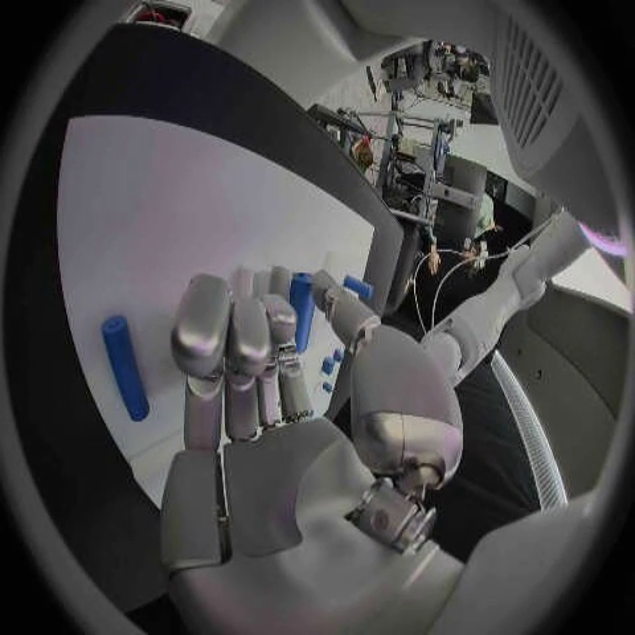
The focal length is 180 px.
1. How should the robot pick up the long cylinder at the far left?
Close the fingers gently around its middle so it doesn't roll away.
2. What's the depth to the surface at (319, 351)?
approximately 281 mm
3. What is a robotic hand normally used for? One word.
Grasping
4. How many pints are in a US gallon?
Eight pints
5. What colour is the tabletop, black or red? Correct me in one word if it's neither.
White
